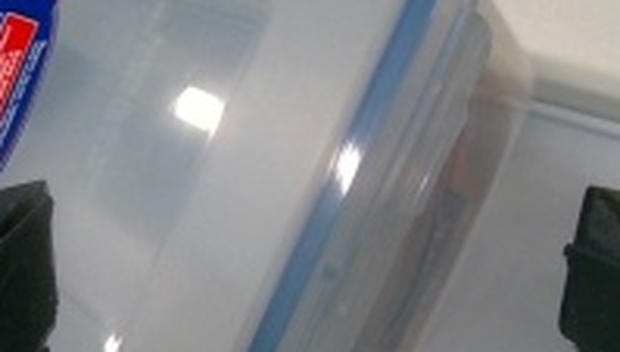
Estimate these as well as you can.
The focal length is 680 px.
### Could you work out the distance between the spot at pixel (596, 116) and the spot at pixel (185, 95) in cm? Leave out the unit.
11.1

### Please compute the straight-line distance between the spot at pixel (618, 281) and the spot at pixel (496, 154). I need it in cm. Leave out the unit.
10.5

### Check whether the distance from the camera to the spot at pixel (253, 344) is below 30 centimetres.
Yes.

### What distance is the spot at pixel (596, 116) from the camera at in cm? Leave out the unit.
18.5

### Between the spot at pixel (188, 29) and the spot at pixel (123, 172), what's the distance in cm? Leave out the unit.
3.3

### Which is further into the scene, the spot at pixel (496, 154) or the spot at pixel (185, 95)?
spot at pixel (496, 154)

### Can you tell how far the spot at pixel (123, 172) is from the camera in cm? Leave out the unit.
13.8

